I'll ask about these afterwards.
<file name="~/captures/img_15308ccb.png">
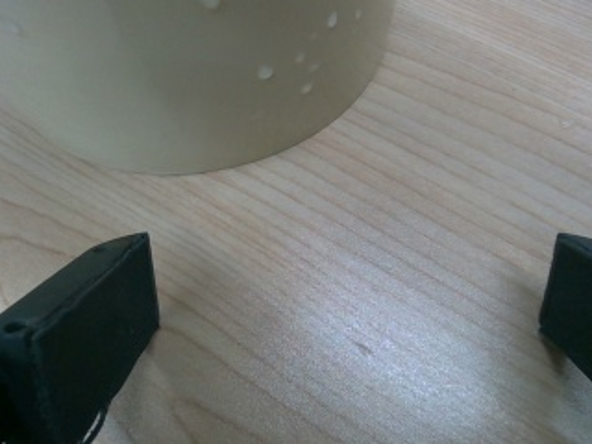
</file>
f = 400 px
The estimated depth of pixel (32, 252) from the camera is 109mm.
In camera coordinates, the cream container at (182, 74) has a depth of 83mm.
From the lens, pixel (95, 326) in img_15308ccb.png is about 66mm away.
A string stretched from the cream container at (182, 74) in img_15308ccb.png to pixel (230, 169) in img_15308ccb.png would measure 39mm.
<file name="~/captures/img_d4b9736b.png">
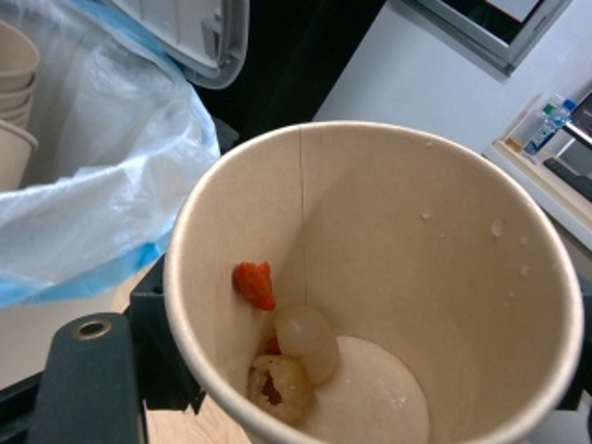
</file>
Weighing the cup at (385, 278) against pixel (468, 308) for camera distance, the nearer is pixel (468, 308).
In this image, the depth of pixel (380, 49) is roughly 1576mm.
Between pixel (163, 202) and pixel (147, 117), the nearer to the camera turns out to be pixel (163, 202).
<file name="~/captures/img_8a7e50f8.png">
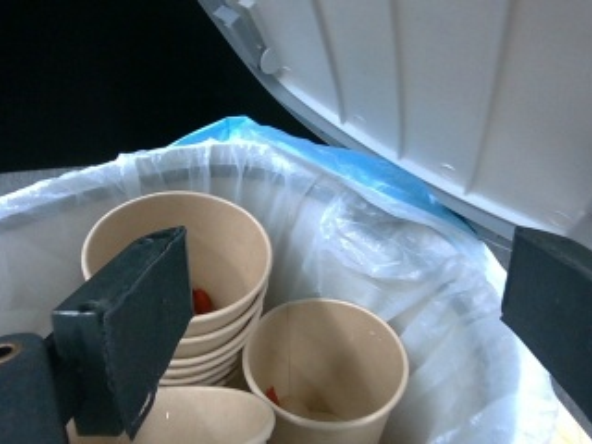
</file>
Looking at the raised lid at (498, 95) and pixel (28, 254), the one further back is pixel (28, 254).
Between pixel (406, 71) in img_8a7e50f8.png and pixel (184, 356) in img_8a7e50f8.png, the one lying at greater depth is pixel (184, 356) in img_8a7e50f8.png.
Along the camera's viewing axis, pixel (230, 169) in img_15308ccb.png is 119mm out.
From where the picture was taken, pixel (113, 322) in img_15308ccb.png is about 71mm away.
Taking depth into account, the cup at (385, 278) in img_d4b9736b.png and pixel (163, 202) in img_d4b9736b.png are 151mm apart.
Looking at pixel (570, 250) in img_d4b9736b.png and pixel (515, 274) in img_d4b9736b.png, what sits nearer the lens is pixel (515, 274) in img_d4b9736b.png.
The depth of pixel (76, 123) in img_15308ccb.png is 99mm.
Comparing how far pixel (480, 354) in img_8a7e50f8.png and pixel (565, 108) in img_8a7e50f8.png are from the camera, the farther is pixel (480, 354) in img_8a7e50f8.png.
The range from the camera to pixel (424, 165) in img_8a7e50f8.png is 165mm.
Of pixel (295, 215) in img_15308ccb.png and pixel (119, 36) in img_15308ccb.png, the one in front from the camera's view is pixel (119, 36) in img_15308ccb.png.
